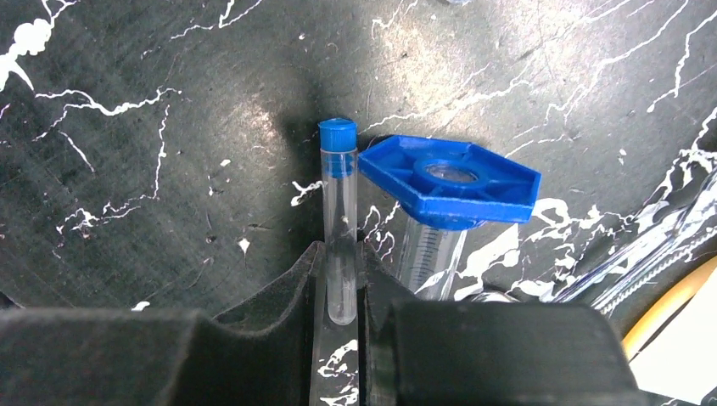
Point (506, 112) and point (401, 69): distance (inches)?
Somewhere around 1.7 in.
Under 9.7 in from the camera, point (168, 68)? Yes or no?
Yes.
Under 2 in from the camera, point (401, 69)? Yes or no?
No.
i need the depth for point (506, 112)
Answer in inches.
About 5.3 in.
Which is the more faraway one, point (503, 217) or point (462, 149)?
That's point (462, 149).
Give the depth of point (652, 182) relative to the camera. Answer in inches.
It's roughly 5.8 in from the lens.
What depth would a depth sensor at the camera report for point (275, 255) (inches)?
The camera is 6.0 in from point (275, 255).
